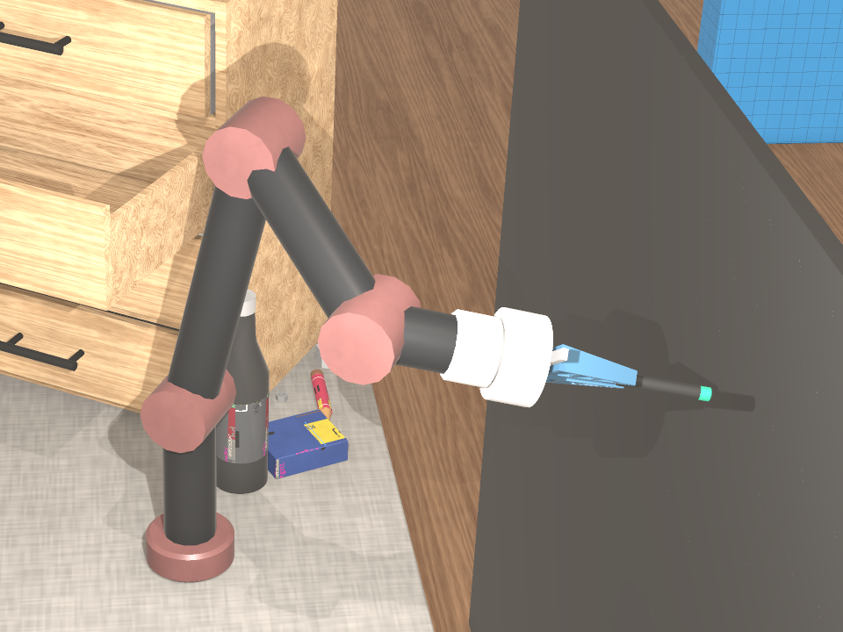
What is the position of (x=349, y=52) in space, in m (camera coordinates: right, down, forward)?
(-0.217, -0.790, 5.610)

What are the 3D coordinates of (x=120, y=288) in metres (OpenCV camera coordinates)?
(-0.298, -0.027, 1.855)

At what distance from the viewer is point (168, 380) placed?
5.964 ft

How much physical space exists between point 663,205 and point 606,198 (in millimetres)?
240

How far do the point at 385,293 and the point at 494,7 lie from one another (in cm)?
452.6

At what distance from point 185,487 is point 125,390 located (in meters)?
0.316

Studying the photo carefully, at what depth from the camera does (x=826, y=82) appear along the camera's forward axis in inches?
201.15

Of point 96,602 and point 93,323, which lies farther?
point 93,323

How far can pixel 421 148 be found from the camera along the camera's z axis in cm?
503.1

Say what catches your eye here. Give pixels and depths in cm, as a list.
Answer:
- box (304, 444): 208.0 cm

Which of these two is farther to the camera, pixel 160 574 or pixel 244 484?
pixel 244 484

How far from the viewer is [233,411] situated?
6.518 feet

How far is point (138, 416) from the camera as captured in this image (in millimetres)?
2163

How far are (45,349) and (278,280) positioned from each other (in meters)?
0.282

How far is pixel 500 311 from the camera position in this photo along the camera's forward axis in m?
1.645

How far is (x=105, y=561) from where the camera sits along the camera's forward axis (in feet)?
6.309

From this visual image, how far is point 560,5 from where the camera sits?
2.483m

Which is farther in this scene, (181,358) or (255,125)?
(181,358)
